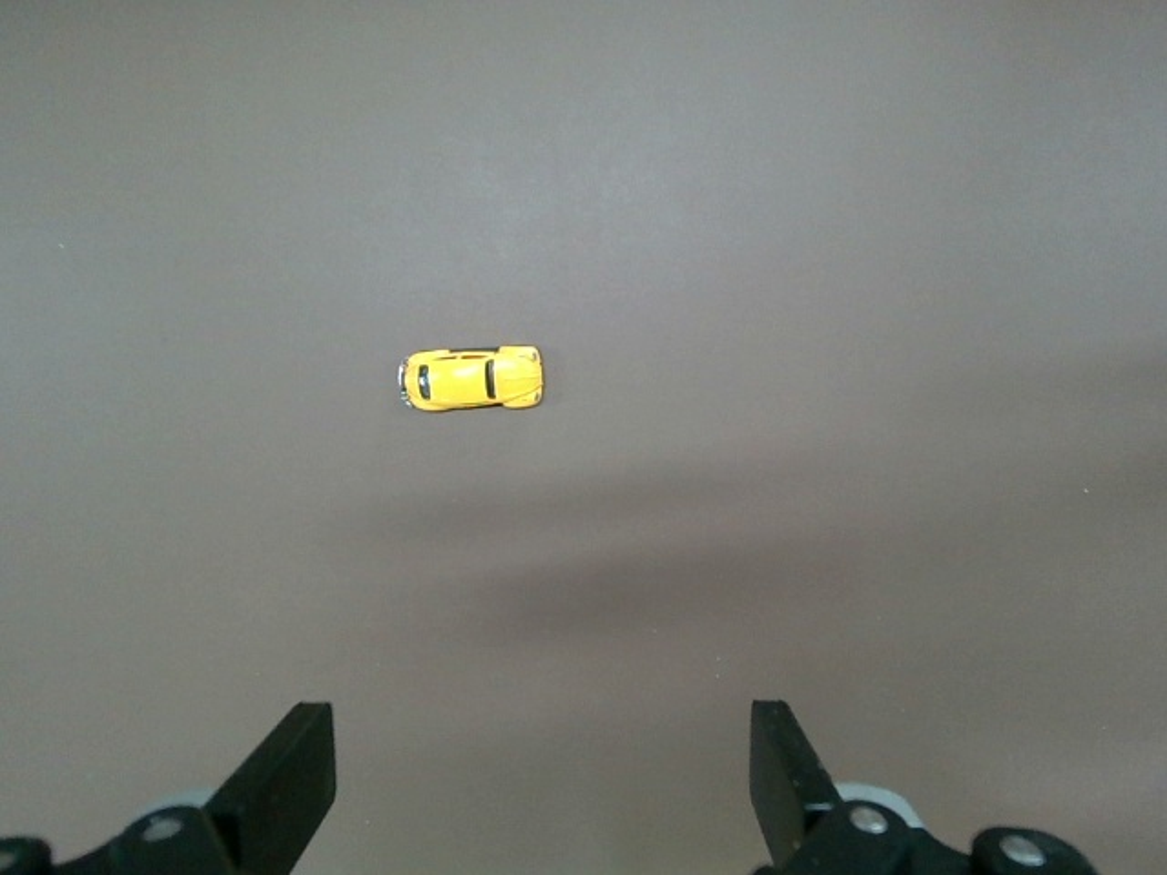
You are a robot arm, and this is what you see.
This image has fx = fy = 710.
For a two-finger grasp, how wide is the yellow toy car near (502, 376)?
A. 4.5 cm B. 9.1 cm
A.
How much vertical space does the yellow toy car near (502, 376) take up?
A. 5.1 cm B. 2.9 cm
B.
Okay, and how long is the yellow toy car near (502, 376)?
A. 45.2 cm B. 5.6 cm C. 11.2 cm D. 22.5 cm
C.
